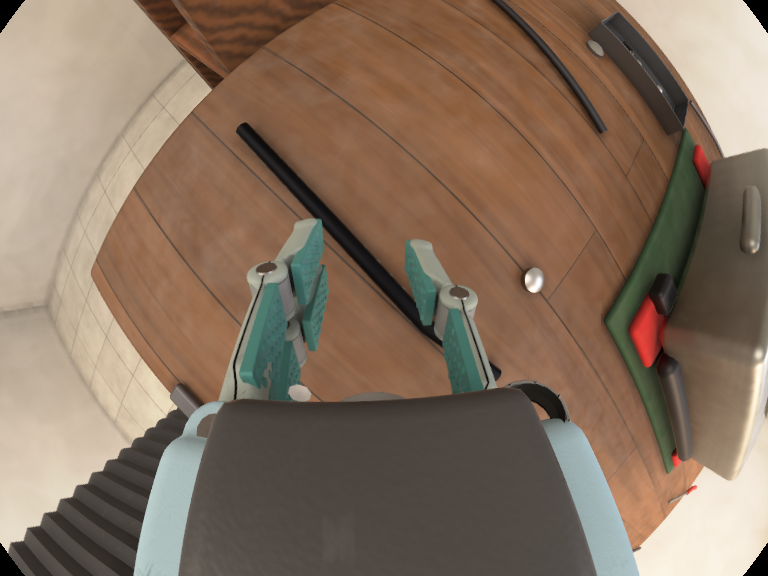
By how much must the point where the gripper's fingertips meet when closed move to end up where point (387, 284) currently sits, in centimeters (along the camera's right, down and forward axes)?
(1.2, 0.4, 13.0)

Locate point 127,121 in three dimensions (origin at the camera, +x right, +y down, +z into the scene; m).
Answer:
(-1.506, -0.978, 0.910)

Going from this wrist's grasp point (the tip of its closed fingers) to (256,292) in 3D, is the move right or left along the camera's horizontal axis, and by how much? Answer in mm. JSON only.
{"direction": "left", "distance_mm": 34}

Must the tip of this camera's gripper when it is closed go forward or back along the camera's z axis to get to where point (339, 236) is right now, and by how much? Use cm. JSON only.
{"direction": "forward", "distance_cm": 12.4}

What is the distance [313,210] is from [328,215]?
1.6 centimetres

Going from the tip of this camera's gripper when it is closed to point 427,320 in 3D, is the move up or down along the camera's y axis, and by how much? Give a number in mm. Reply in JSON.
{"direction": "down", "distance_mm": 20}

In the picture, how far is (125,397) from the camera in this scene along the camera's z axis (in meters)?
1.04

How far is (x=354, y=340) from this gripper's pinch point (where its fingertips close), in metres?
0.16

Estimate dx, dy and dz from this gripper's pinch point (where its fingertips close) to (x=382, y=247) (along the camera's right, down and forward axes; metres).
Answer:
(0.007, -0.034, 0.144)

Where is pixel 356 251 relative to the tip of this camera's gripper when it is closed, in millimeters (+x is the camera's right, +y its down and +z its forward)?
(-17, -27, 126)

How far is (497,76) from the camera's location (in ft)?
0.88

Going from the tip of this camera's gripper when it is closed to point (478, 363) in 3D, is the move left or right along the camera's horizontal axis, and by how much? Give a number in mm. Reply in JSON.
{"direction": "right", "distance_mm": 36}

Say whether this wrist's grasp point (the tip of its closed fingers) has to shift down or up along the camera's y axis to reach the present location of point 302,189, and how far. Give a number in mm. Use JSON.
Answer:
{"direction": "up", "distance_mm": 89}

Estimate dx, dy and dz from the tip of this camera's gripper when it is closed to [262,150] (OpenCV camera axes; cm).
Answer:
(-11.8, -13.6, 11.3)

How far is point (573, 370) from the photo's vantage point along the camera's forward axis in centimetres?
30.0

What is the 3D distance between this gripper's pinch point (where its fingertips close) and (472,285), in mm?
183

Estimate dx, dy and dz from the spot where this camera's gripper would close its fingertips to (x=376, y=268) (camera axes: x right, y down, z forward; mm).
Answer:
(2, -11, 128)

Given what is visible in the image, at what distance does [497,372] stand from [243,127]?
38.7cm

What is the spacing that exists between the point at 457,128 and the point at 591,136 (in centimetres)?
22.1

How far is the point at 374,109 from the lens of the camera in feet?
0.87
